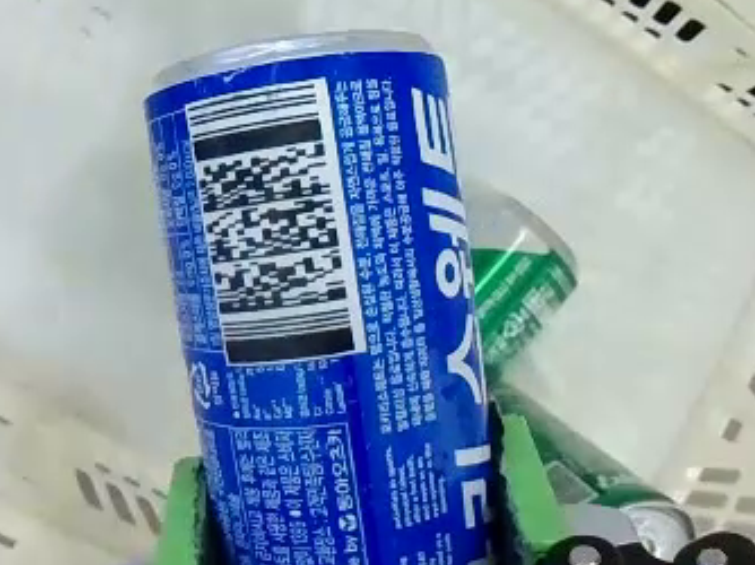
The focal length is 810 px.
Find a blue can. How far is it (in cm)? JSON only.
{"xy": [304, 161], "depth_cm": 11.2}
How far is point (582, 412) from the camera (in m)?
0.342
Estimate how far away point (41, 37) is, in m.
0.283
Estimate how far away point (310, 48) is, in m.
0.112
